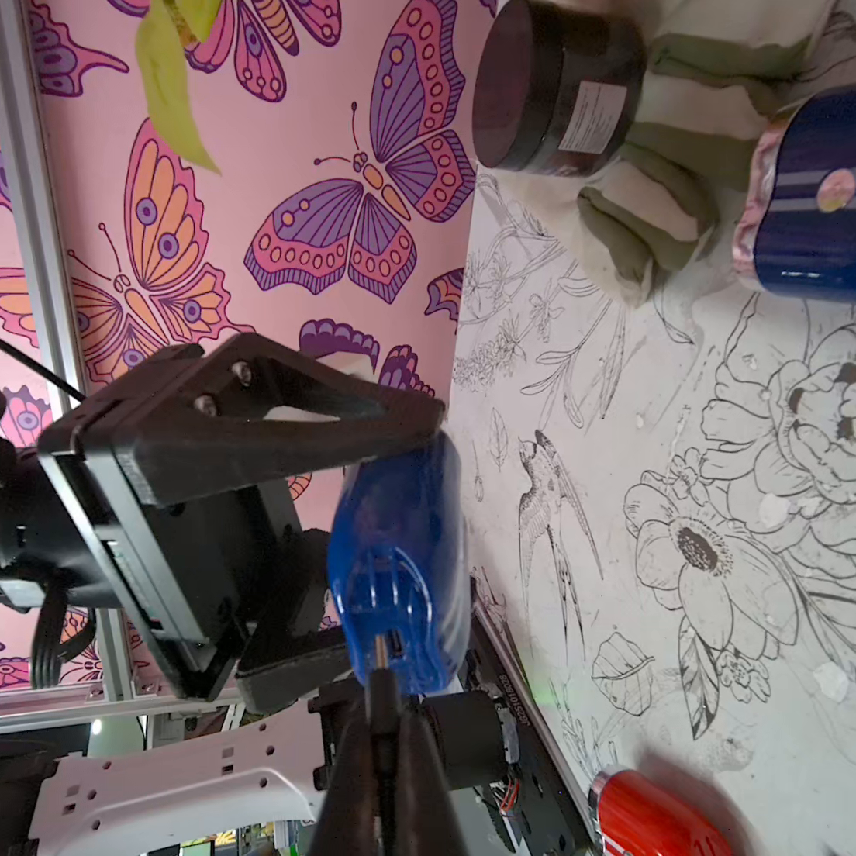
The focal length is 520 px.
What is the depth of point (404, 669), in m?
0.12
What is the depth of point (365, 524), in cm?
12.7
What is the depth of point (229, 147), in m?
0.50
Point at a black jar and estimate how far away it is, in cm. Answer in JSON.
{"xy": [564, 60], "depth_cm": 24.0}
